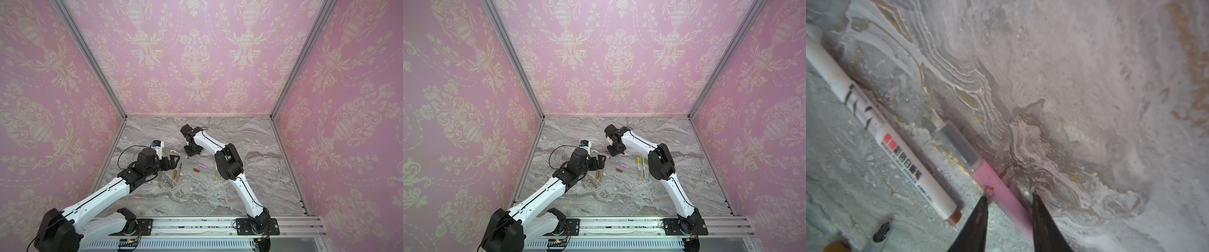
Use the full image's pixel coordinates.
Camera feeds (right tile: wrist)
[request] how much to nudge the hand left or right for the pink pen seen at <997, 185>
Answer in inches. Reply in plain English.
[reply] Around 0.2 in to the left.
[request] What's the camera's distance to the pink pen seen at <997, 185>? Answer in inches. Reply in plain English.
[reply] 3.3 in.
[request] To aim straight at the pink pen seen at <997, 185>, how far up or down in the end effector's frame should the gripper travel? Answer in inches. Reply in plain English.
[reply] 0.7 in up relative to the gripper axis.
